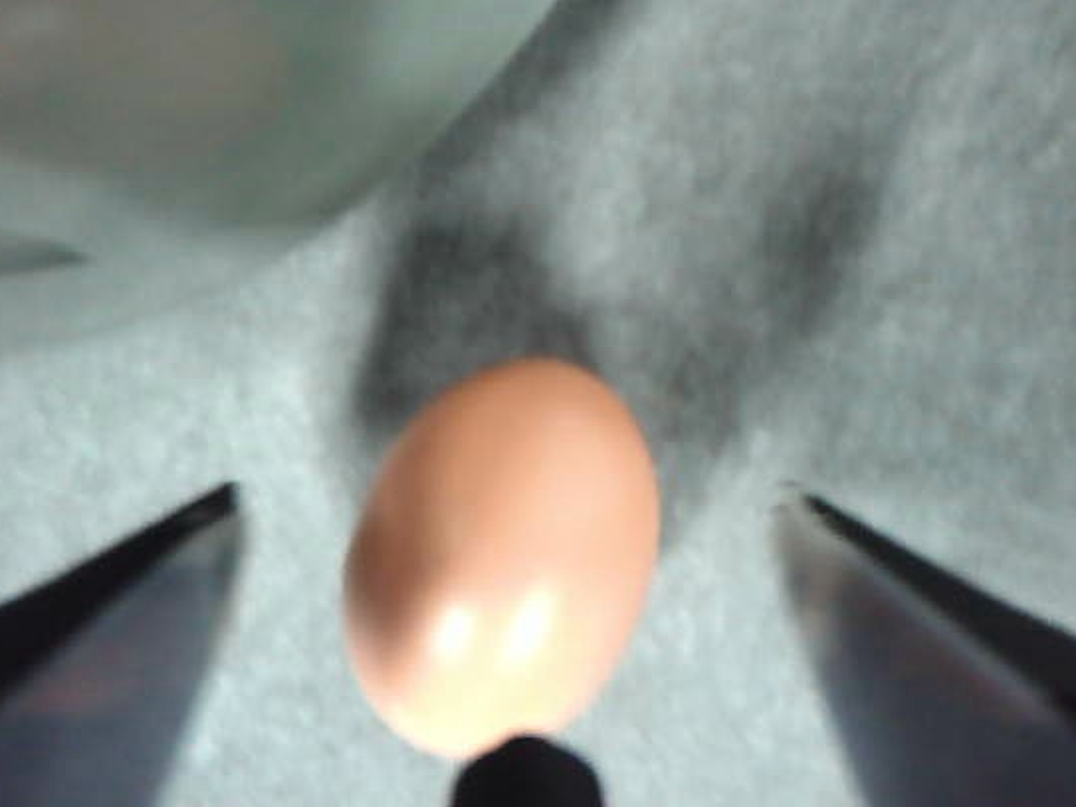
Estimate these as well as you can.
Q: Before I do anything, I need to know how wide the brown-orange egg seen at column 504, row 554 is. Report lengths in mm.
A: Approximately 41 mm.
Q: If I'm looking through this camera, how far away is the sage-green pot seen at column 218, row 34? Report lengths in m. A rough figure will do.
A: Approximately 0.05 m.
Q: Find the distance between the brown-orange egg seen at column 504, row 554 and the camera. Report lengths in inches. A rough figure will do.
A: Approximately 5 in.
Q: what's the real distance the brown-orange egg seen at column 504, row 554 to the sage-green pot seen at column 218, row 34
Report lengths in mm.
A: Approximately 81 mm.
